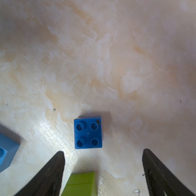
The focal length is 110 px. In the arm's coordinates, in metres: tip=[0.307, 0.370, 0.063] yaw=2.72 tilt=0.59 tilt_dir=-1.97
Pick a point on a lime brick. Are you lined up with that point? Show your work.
Lime brick: pixel (80, 183)
Going straight down, the gripper lands at: (104, 140)
Error right in the image ~ -0.026 m
Error up in the image ~ -0.039 m
Image right, in the arm's axes = (cos(yaw), sin(yaw)) = (cos(2.72), sin(2.72)) = (-0.912, 0.409)
Image up, in the arm's axes = (-sin(yaw), cos(yaw)) = (-0.409, -0.912)
Move = error right * image right + error up * image up = -0.026 * (-0.912, 0.409) + (-0.039) * (-0.409, -0.912) = (0.040, 0.025) m
New position = tip + move = (0.307, 0.370) + (0.040, 0.025) = (0.347, 0.395) m
Distance to move = sqrt(0.040**2 + 0.025**2) = 0.047 m
Lined up (within 0.02 m)? 0.047 >= 0.02, so no
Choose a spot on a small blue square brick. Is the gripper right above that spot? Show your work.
Small blue square brick: pixel (87, 132)
Going straight down, the gripper lands at: (104, 140)
Error right in the image ~ -0.019 m
Error up in the image ~ 0.013 m
Image right, in the arm's axes = (cos(yaw), sin(yaw)) = (cos(2.72), sin(2.72)) = (-0.912, 0.409)
Image up, in the arm's axes = (-sin(yaw), cos(yaw)) = (-0.409, -0.912)
Move = error right * image right + error up * image up = -0.019 * (-0.912, 0.409) + 0.013 * (-0.409, -0.912) = (0.012, -0.020) m
New position = tip + move = (0.307, 0.370) + (0.012, -0.020) = (0.319, 0.350) m
Distance to move = sqrt(0.012**2 + (-0.020)**2) = 0.023 m
Lined up (within 0.02 m)? 0.023 >= 0.02, so no
